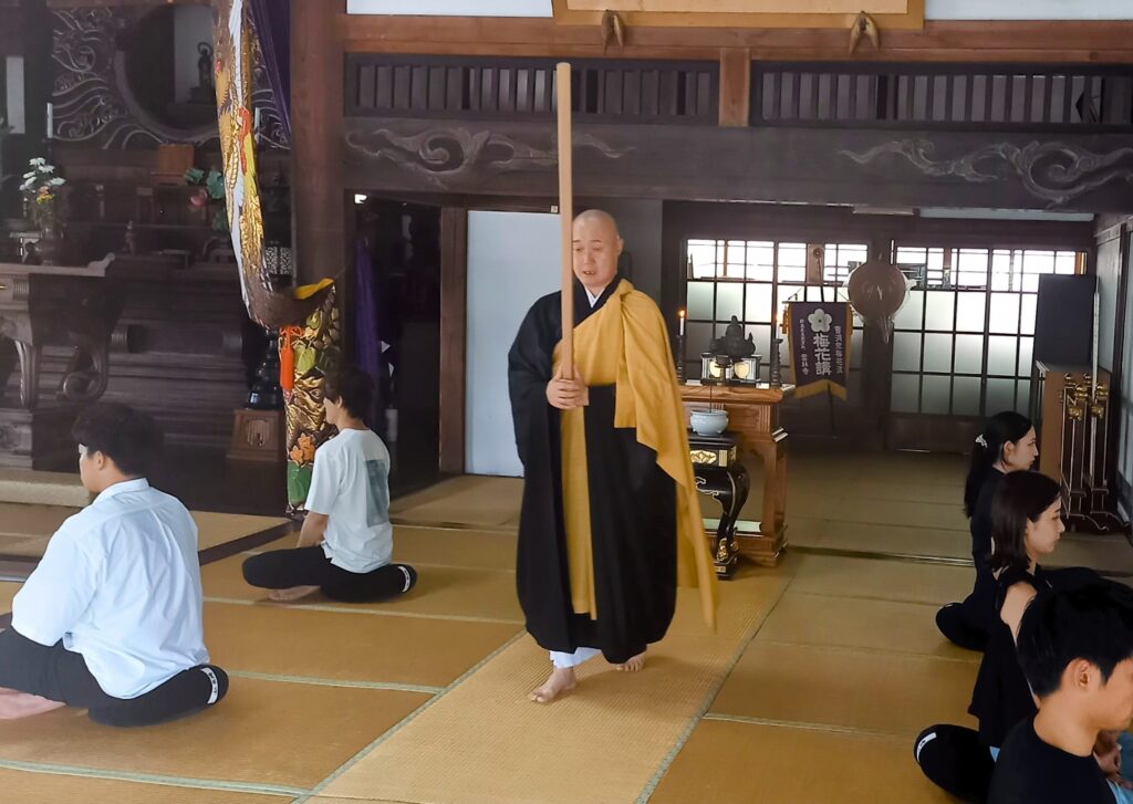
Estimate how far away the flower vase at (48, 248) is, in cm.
768.4
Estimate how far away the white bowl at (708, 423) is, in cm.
541.0
